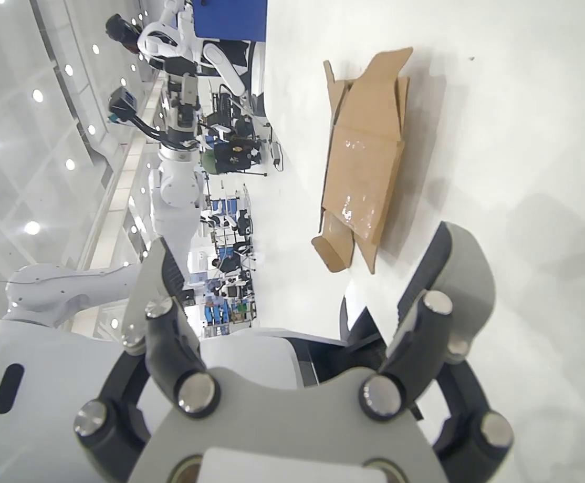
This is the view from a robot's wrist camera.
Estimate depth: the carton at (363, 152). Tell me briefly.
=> The carton at (363, 152) appears at a camera distance of 18.8 cm.
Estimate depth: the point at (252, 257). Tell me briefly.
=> The point at (252, 257) appears at a camera distance of 481.4 cm.
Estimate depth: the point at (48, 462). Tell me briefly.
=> The point at (48, 462) appears at a camera distance of 29.8 cm.
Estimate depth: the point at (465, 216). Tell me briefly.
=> The point at (465, 216) appears at a camera distance of 15.5 cm.
